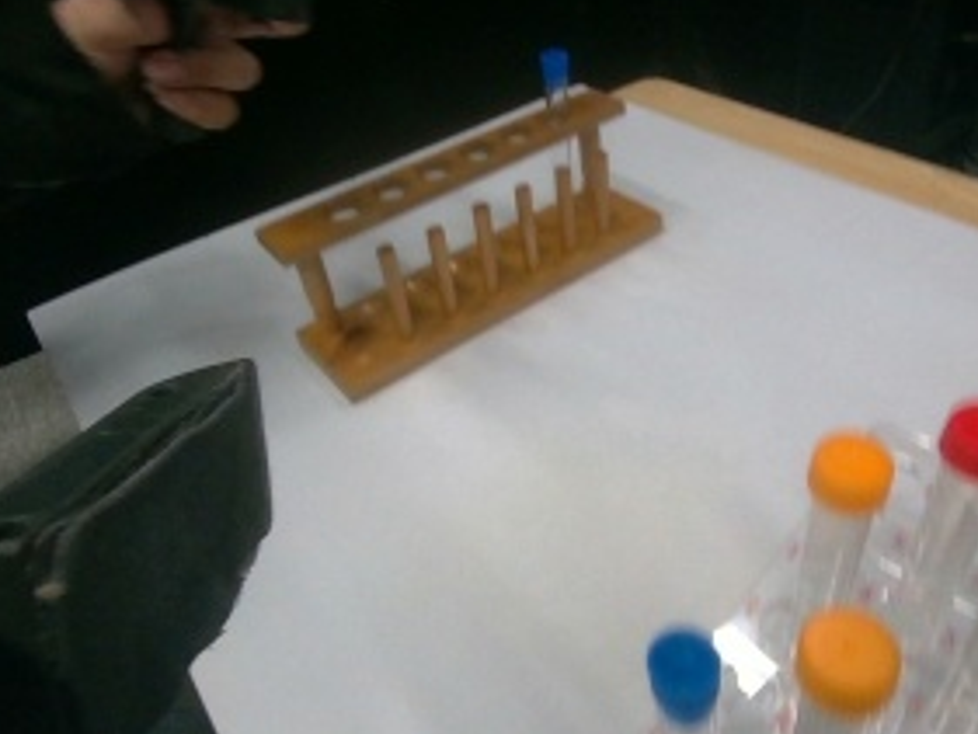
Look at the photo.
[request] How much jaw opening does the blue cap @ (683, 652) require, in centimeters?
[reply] 1.4
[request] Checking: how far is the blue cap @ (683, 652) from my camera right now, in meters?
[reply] 0.167
